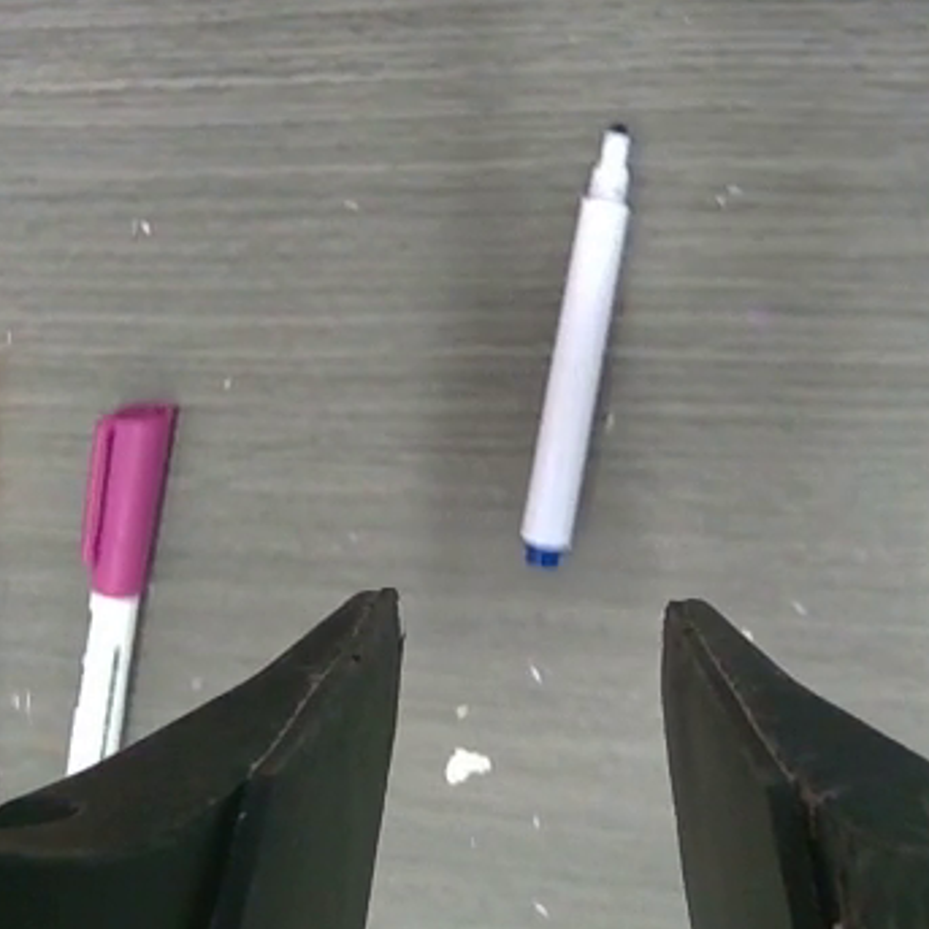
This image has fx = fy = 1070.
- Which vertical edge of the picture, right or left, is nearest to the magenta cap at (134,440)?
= left
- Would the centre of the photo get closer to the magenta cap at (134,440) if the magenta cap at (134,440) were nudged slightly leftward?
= no
